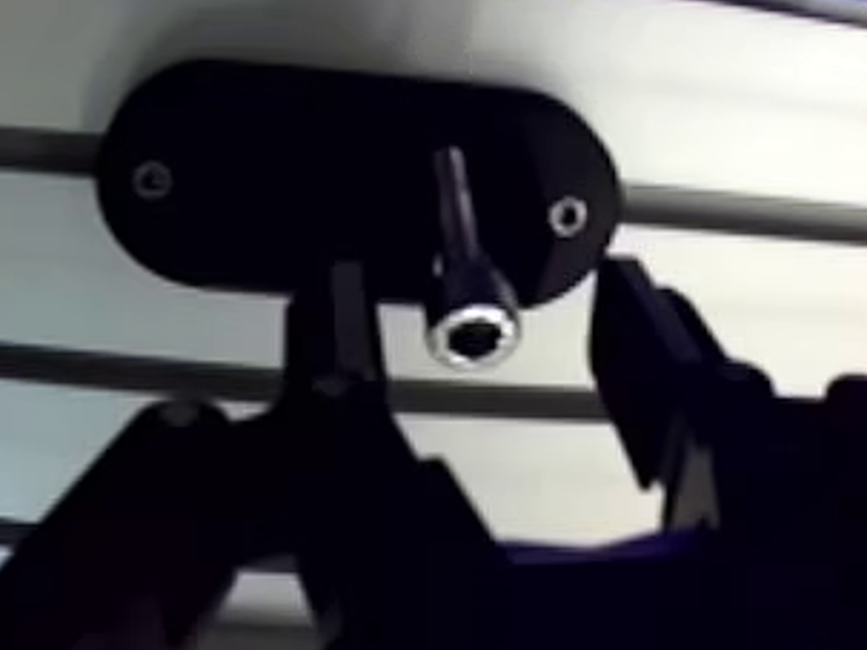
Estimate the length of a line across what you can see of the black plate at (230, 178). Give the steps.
True size ≈ 10.5 cm
Edges: (92, 162), (620, 210)
Size in pixels = √((620 - 92)² + (210 - 162)²) = 530 px
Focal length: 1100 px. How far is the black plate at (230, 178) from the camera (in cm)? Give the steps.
Distance = focal length × true size / size in pixels = 1100 × 10.5 / 530 = 21.8 cm
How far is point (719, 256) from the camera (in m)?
0.231
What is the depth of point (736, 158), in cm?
22.2
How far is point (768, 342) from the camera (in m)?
0.239
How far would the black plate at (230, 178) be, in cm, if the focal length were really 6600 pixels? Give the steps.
Distance = focal length × true size / size in pixels = 6600 × 10.5 / 530 = 130.8 cm
